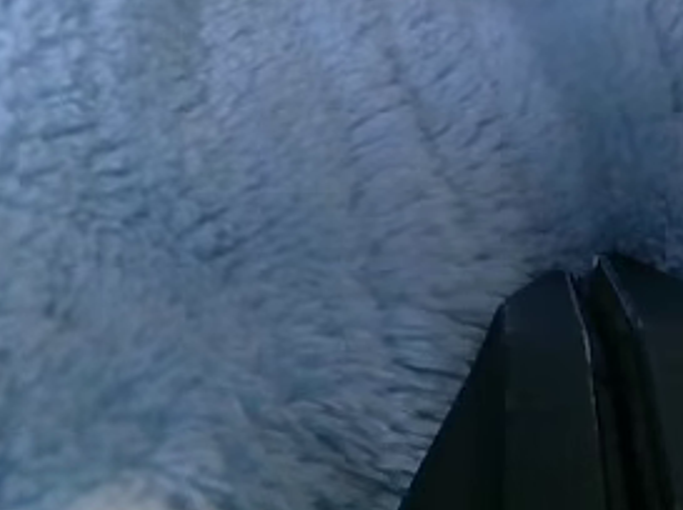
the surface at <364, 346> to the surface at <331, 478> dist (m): 0.012
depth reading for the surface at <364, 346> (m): 0.084
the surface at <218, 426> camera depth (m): 0.076
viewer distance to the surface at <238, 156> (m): 0.089
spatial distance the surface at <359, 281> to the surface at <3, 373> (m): 0.029
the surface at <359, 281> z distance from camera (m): 0.087
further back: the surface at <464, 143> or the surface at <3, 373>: surface at <464, 143>
